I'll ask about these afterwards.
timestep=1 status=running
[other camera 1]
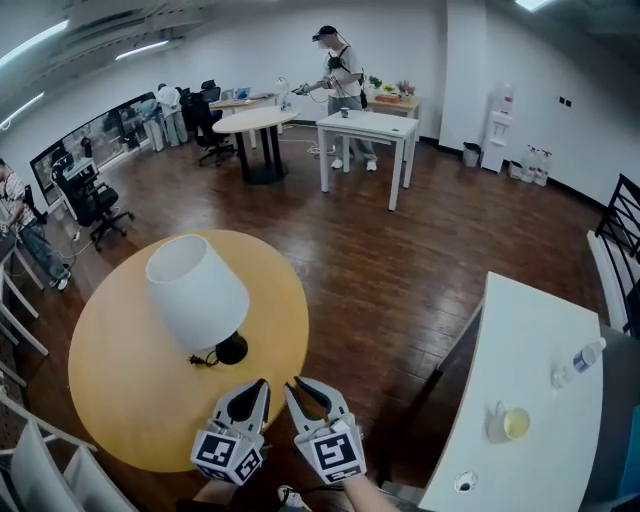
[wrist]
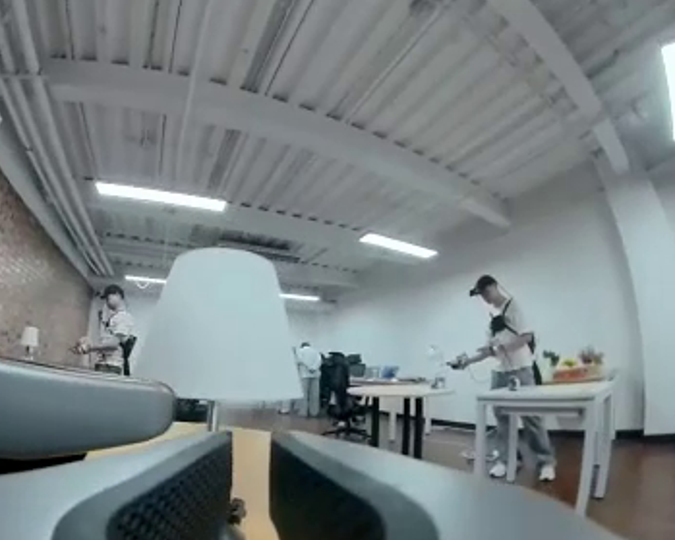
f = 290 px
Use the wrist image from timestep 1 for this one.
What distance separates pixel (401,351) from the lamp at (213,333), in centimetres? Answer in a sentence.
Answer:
Measured point to point, pixel (401,351) and the lamp at (213,333) are 481 cm apart.
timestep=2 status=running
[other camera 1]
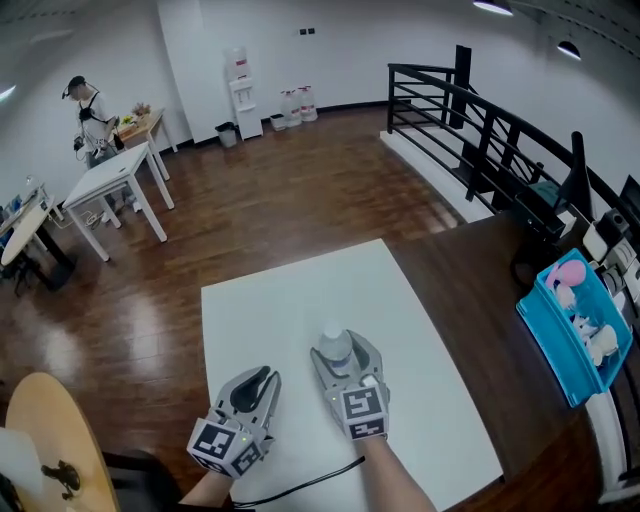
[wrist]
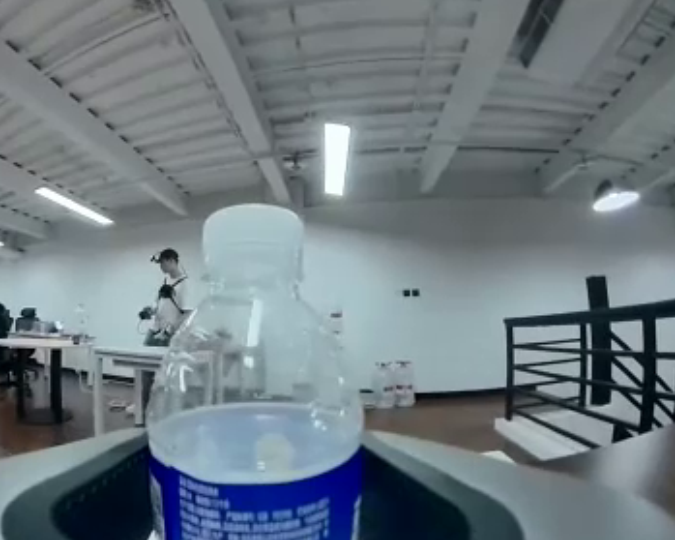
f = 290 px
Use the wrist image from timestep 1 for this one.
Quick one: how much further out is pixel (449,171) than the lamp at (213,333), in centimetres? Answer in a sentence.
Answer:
Relative to the lamp at (213,333), pixel (449,171) is further back by 275 cm.
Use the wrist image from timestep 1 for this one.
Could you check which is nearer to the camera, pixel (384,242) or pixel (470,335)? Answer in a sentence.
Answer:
Between pixel (384,242) and pixel (470,335), the lens is nearest to pixel (384,242).
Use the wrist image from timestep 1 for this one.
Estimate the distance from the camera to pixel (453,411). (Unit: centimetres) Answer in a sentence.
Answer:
The camera sees pixel (453,411) at a depth of 383 cm.
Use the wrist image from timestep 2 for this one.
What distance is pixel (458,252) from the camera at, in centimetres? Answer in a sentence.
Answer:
The distance between the lens and pixel (458,252) is 362 cm.
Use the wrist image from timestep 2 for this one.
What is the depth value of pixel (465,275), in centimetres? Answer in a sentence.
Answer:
From the look of it, pixel (465,275) is 357 cm from the camera.
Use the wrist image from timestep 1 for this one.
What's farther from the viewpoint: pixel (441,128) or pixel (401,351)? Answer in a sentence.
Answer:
Looking at pixel (441,128) and pixel (401,351), the one further back is pixel (401,351).
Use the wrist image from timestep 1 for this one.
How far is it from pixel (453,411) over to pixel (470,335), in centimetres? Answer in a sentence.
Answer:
The distance of pixel (453,411) from pixel (470,335) is about 105 cm.
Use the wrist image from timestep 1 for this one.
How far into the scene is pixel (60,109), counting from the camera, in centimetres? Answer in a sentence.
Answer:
The distance between the camera and pixel (60,109) comes out to 148 cm.
